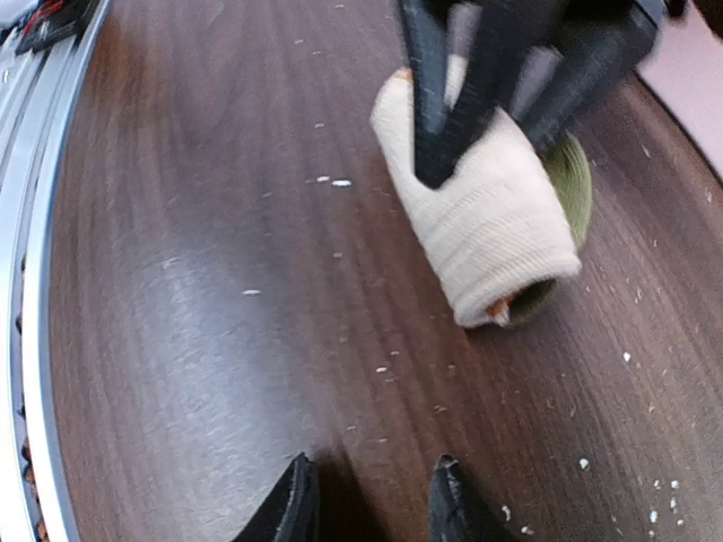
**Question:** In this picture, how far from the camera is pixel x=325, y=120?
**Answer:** approx. 15.2 centimeters

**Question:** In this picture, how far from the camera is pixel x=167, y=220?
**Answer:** approx. 12.9 centimeters

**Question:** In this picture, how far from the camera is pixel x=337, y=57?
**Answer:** approx. 17.2 centimeters

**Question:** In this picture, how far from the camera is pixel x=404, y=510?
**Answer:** approx. 9.3 centimeters

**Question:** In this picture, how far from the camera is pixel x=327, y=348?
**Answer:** approx. 11.3 centimeters

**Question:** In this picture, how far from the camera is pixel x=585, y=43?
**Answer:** approx. 8.6 centimeters

